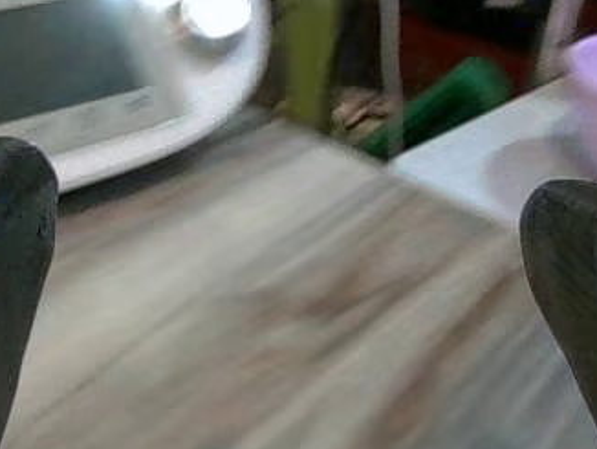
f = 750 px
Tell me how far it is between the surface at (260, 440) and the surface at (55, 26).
roughly 0.210 metres

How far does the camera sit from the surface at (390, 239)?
roughly 0.335 metres

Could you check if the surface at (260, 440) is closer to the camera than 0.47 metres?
yes

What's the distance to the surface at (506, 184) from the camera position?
roughly 0.394 metres

